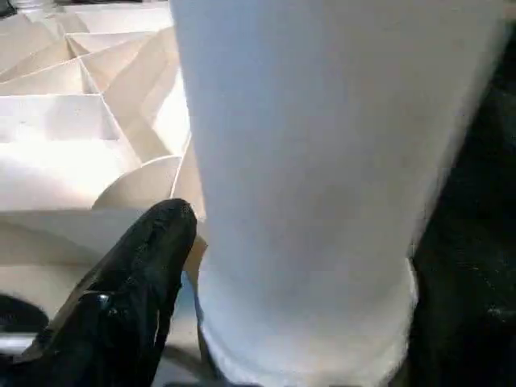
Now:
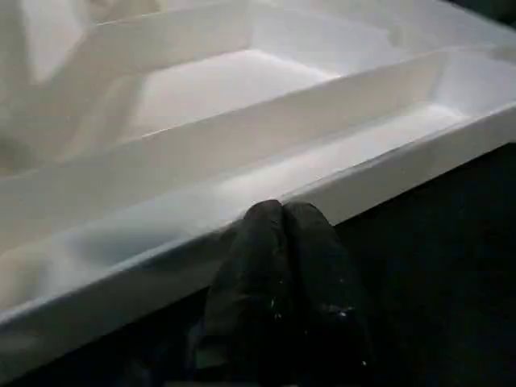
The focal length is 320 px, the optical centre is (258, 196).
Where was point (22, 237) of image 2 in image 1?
out of view
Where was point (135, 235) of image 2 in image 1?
out of view
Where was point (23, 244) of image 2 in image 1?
out of view
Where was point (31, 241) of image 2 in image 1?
out of view
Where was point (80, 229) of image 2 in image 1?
out of view
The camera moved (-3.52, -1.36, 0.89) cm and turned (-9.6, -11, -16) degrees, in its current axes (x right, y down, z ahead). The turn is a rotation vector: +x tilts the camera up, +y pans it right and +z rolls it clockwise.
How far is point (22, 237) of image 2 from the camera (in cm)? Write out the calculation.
Same point in image 1: out of view, so can't triangulate
Depth ≈ 11.1 cm
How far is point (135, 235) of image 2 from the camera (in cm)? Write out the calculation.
Same point in image 1: out of view, so can't triangulate
Depth ≈ 11.5 cm
